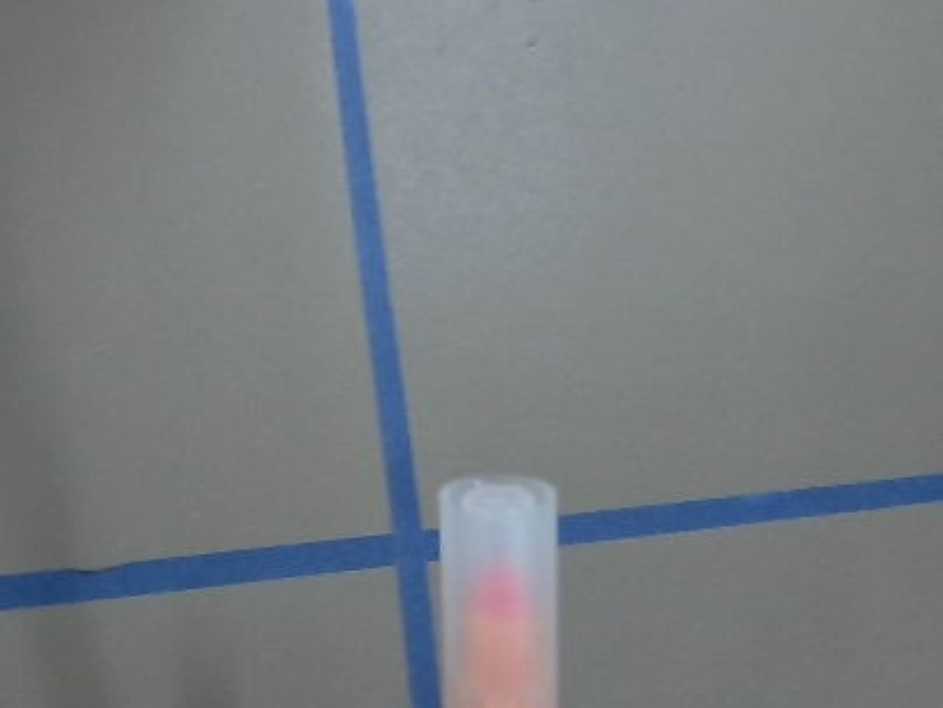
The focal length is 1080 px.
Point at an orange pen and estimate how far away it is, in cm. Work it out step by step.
Location: (499, 520)
Endpoints: (444, 651), (556, 650)
Apparent span = √((556 − 444)² + (651 − 650)²) = 112 px
True span ≈ 1.9 cm
Depth = focal length × true span / apparent span = 1080 × 1.9 / 112 = 18.3 cm
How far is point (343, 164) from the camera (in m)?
0.392
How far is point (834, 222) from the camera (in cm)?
43.1
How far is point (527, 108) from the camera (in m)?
0.418
